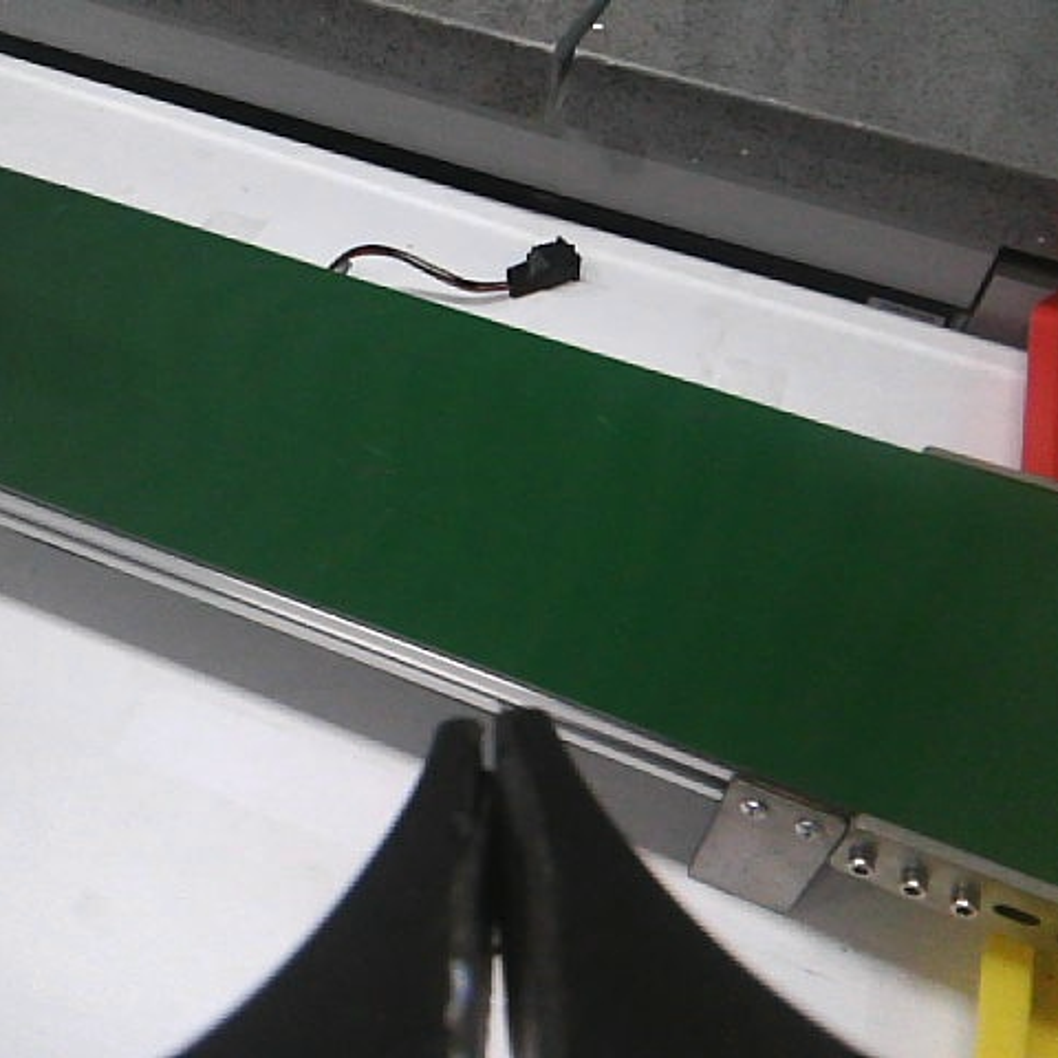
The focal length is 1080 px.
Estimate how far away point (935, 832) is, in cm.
29.9
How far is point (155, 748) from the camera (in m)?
0.376
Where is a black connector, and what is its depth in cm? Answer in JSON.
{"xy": [552, 265], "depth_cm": 54.5}
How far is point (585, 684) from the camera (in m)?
0.322
